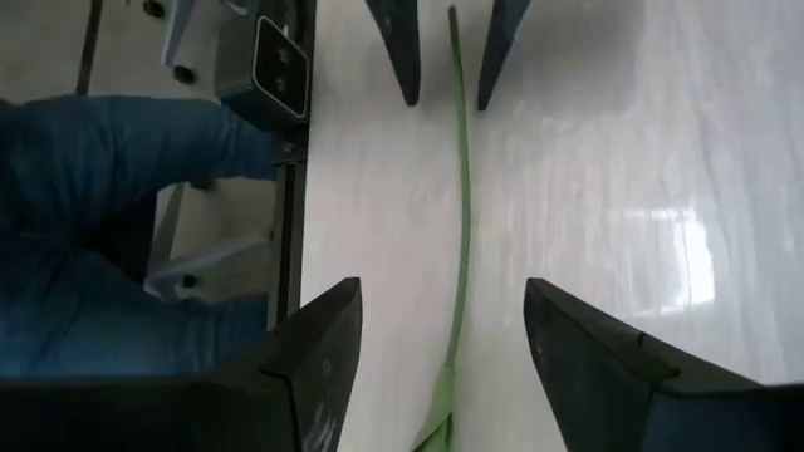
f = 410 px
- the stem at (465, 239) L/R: right
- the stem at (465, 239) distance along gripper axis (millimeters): 87
